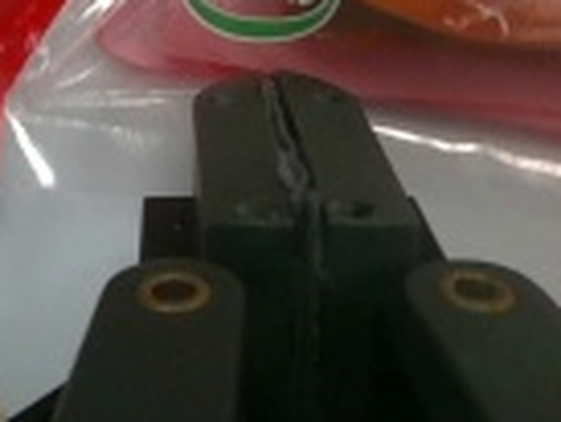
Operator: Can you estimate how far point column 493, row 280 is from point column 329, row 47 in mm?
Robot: about 36 millimeters
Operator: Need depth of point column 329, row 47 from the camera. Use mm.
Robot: about 100 millimeters
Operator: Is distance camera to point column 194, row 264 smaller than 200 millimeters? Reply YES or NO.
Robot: YES
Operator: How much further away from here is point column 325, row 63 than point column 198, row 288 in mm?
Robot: about 29 millimeters
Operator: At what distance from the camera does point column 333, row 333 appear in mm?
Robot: about 80 millimeters
